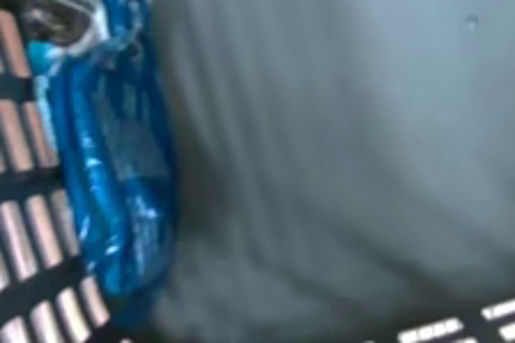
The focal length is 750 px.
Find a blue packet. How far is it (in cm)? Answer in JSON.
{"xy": [90, 95], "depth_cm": 27.5}
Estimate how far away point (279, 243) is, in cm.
32.0
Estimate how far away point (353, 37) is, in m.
0.31
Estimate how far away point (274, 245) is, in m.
0.32
